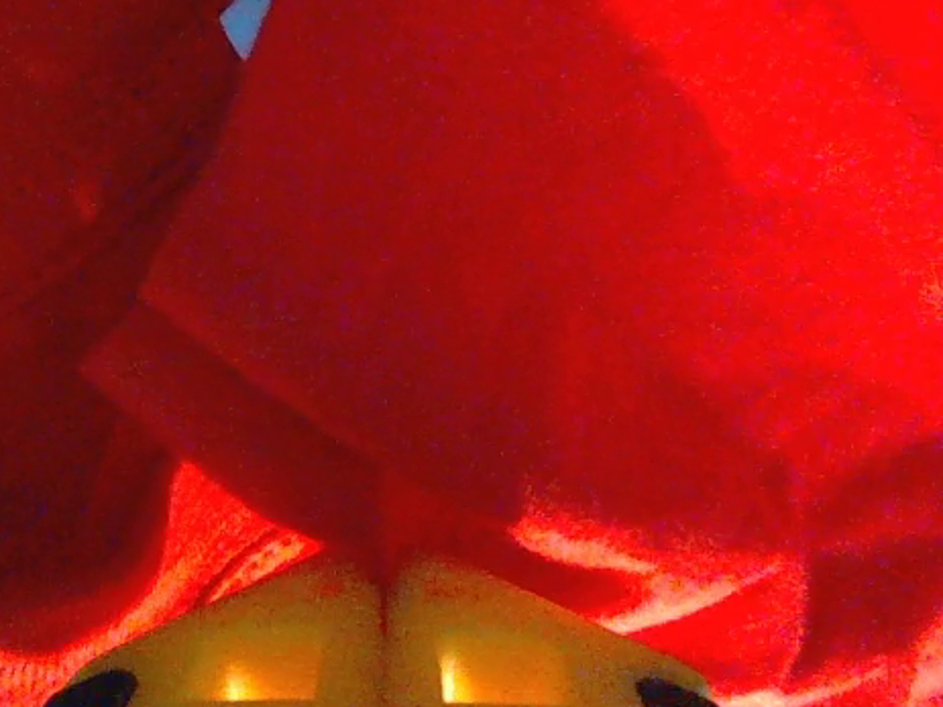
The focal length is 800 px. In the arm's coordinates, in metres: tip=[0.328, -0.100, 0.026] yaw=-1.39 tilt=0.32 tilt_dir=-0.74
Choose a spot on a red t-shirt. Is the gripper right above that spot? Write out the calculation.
Red t-shirt: at (579, 261)
Going straight down, the gripper lands at: (363, 544)
Offset right in the picture ≈ 0.030 m
Offset up in the picture ≈ 0.035 m
Picture right, in the arm's axes = (cos(yaw), sin(yaw)) = (cos(-1.39), sin(-1.39)) = (0.180, -0.984)
Picture up, in the arm's axes = (-sin(yaw), cos(yaw)) = (0.984, 0.180)
Move = offset right × picture right + offset up × picture up = 0.030 × (0.180, -0.984) + 0.035 × (0.984, 0.180) = (0.040, -0.023) m
New position = tip + move = (0.328, -0.100) + (0.040, -0.023) = (0.368, -0.123) m
Distance to move = √(0.040² + (-0.023)²) = 0.046 m
Lined up (within 0.02 m)? 0.046 ≥ 0.02, so no
